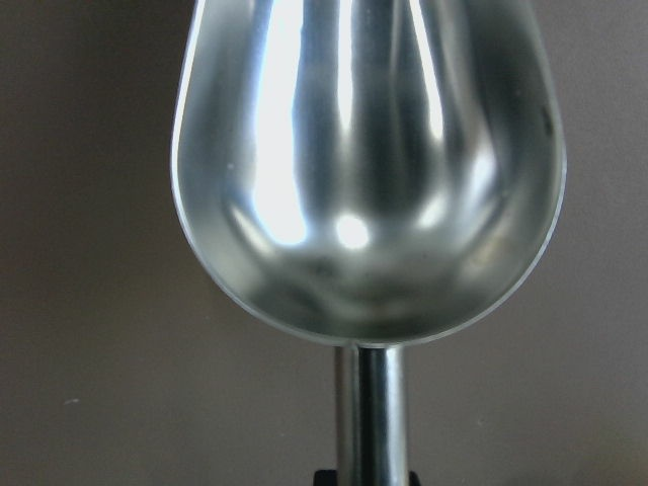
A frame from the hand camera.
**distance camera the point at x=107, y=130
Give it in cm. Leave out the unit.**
17.9

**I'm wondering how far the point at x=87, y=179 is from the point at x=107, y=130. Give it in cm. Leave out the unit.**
2.2

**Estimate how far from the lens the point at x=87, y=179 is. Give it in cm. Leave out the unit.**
18.4

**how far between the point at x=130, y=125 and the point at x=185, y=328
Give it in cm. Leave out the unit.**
8.9

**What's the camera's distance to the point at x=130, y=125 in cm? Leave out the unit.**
17.9

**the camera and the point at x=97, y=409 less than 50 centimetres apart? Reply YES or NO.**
YES.

